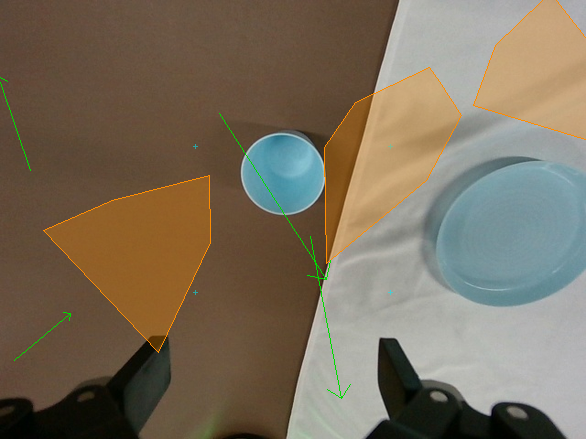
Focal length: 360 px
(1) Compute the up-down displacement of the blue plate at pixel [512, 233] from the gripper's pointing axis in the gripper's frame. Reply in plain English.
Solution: I'd say 2.7 cm up.
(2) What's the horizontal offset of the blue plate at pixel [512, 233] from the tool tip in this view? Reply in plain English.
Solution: Looks like 26.9 cm to the right.
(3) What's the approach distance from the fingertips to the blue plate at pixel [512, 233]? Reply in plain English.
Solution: About 26.1 cm.
